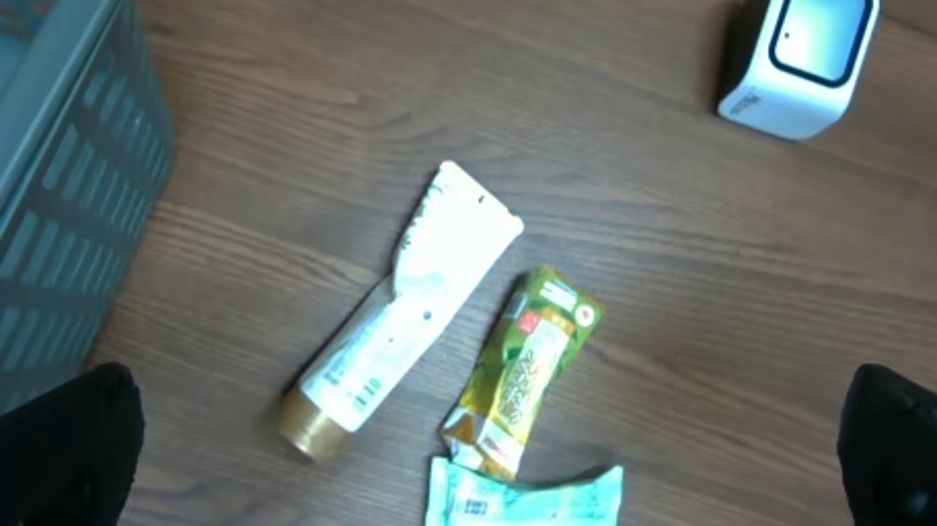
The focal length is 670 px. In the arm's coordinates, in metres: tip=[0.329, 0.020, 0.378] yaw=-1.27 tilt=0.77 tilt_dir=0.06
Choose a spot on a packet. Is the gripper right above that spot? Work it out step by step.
Packet: at (551, 317)
Going straight down, the gripper lands at: (355, 371)
Gap right in the image ≈ 0.127 m
Gap up in the image ≈ 0.035 m
Image right, in the arm's axes = (cos(yaw), sin(yaw)) = (cos(-1.27), sin(-1.27)) = (0.296, -0.955)
Image up, in the arm's axes = (-sin(yaw), cos(yaw)) = (0.955, 0.296)
Move = gap right * image right + gap up * image up = 0.127 * (0.296, -0.955) + 0.035 * (0.955, 0.296) = (0.071, -0.111) m
Goal = tip + move = (0.329, 0.020) + (0.071, -0.111) = (0.400, -0.091) m
Length of the move = sqrt(0.071^2 + (-0.111)^2) = 0.132 m
Lined up (within 0.02 m)? 0.132 >= 0.02, so no
